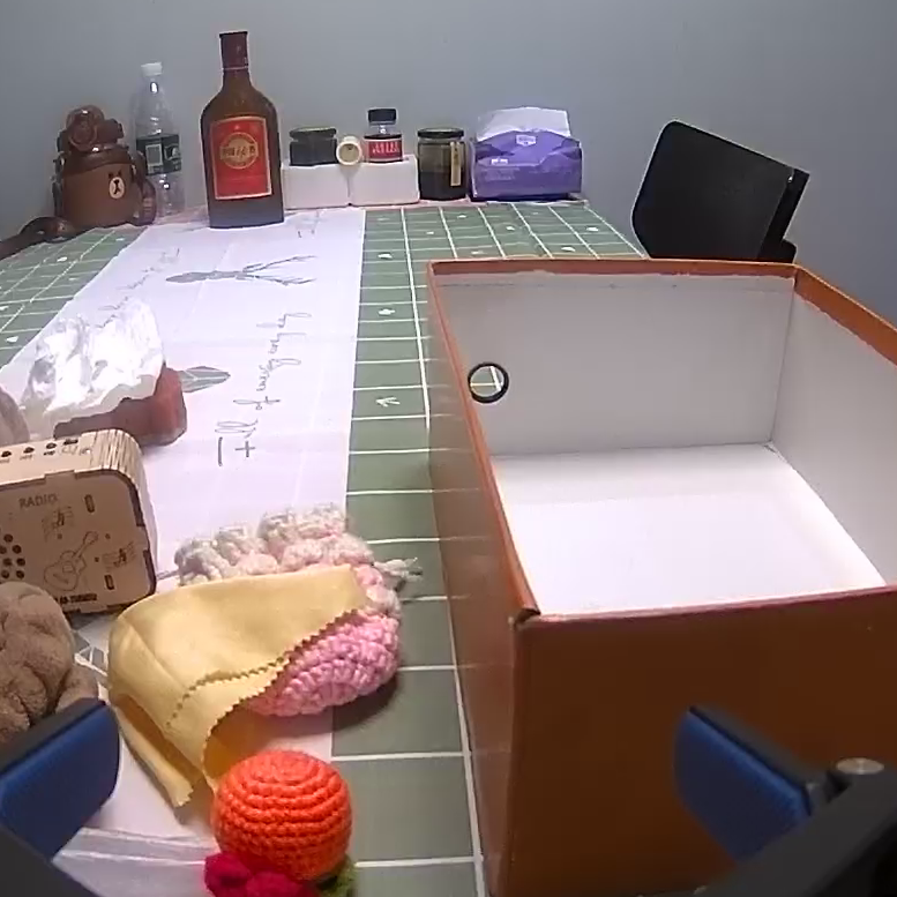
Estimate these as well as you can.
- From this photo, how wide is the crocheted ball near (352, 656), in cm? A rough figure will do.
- Around 3 centimetres, I'd say.
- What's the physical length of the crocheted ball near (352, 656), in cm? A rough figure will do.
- around 6 centimetres
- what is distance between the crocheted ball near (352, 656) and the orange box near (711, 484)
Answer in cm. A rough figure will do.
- They're about 25 centimetres apart.
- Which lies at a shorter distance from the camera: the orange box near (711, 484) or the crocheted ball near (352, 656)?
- The crocheted ball sits closer.
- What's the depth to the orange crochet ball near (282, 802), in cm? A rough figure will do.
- Roughly 23 centimetres.
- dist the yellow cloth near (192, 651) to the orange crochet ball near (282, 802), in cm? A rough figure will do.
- 9 centimetres
